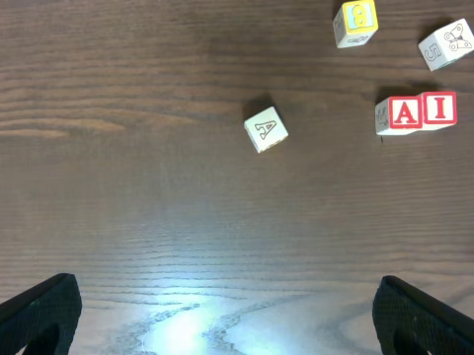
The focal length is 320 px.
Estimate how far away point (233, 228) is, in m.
0.319
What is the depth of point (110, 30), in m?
0.333
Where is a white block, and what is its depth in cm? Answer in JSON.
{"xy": [264, 126], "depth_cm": 29.1}
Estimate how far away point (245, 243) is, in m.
0.318
